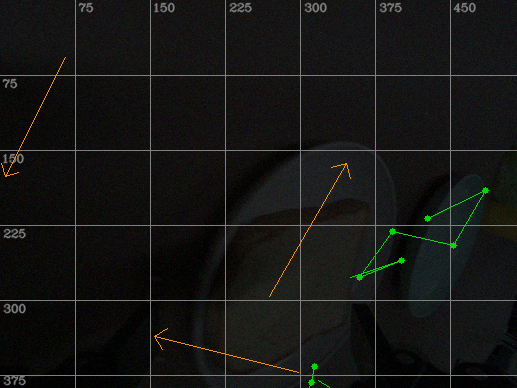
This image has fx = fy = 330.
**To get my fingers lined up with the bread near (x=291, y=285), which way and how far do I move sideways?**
0.8in to the right

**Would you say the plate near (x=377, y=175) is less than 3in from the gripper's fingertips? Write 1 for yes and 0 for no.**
0

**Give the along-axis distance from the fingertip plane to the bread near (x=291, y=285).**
About 2.4in

